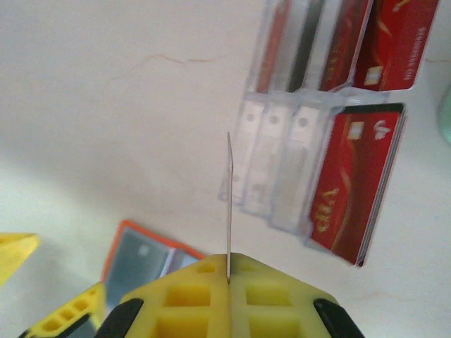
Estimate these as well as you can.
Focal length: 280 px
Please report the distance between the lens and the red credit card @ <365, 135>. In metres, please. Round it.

About 0.16 metres

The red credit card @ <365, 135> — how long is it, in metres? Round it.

About 0.09 metres

